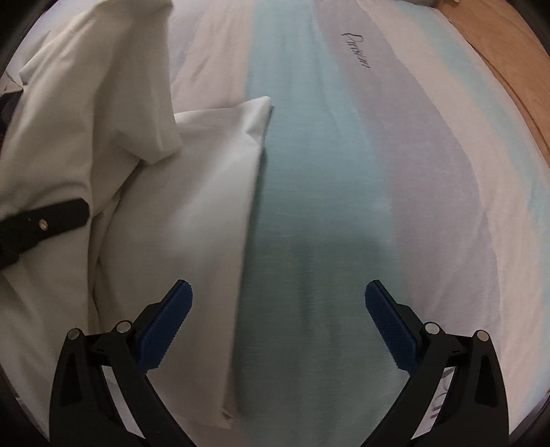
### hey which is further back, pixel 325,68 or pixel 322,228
Pixel 325,68.

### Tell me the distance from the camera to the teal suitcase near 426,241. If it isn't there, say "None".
None

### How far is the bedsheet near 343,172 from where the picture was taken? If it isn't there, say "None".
~0.194 m.

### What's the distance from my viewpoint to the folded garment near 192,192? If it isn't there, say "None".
~0.193 m.

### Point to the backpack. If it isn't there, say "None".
None

